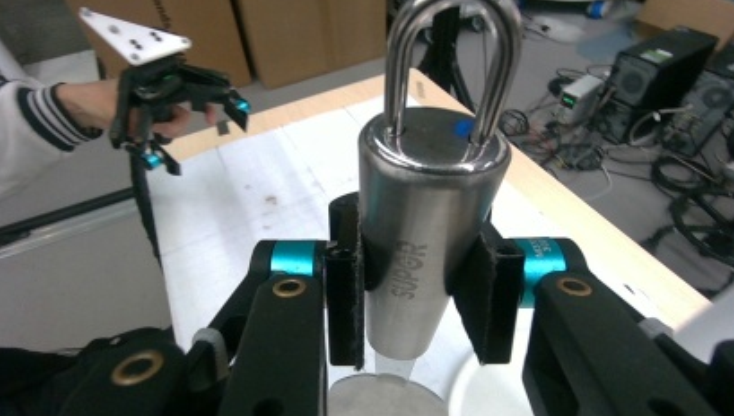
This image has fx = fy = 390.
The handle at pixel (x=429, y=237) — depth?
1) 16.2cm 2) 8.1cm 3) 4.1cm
2

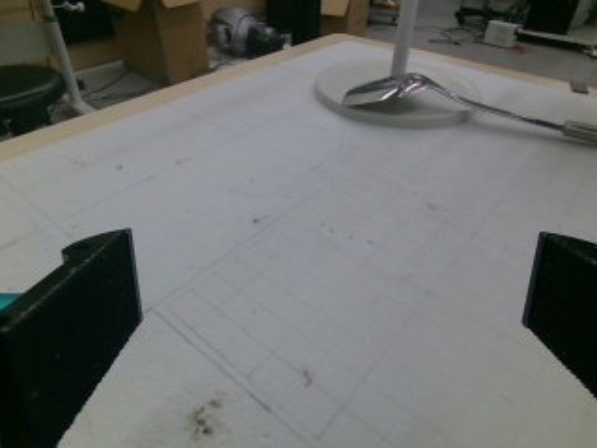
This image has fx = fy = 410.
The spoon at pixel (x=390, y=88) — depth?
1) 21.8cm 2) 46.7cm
2

